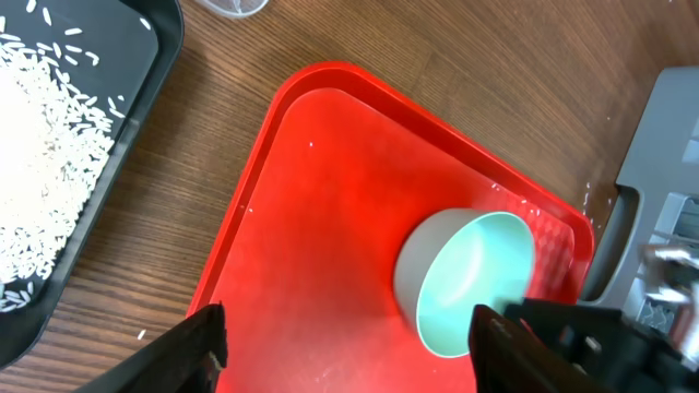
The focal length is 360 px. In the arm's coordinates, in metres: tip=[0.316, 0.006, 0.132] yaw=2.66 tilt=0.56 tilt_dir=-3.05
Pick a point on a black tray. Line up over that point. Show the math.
Black tray: at (23, 323)
Going straight down, the gripper lands at: (242, 218)
Gap right in the image ≈ -0.106 m
Gap up in the image ≈ -0.039 m
Image right, in the arm's axes = (cos(yaw), sin(yaw)) = (cos(2.66), sin(2.66)) = (-0.886, 0.463)
Image up, in the arm's axes = (-sin(yaw), cos(yaw)) = (-0.463, -0.886)
Move = gap right × image right + gap up × image up = -0.106 × (-0.886, 0.463) + (-0.039) × (-0.463, -0.886) = (0.112, -0.015) m
Goal = tip + move = (0.316, 0.006) + (0.112, -0.015) = (0.428, -0.009) m
Distance to move = √(0.112² + (-0.015)²) = 0.113 m
Lined up already (within 0.02 m)? 0.113 ≥ 0.02, so no
